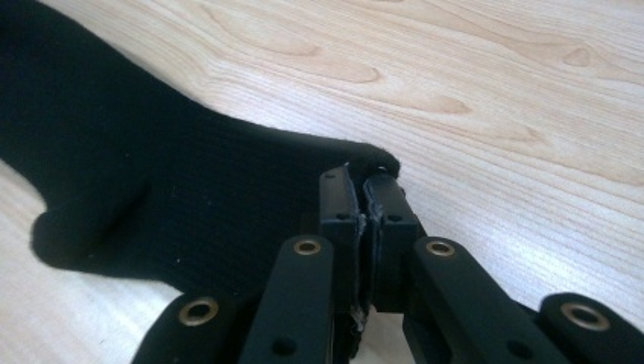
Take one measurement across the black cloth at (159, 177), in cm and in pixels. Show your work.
Real span ≈ 9.5 cm
Opposite edges: (118, 275), (192, 102)
Span in pixels = √((192 - 118)² + (275 - 102)²) = 188 px
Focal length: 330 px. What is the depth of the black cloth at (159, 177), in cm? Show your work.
Distance = focal length · real span / span in pixels = 330 · 9.5 / 188 = 16.7 cm
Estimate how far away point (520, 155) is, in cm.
15.5
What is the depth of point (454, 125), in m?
0.166
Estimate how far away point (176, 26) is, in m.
0.223
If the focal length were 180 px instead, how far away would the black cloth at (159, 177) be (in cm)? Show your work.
Distance = focal length · real span / span in pixels = 180 · 9.5 / 188 = 9.1 cm
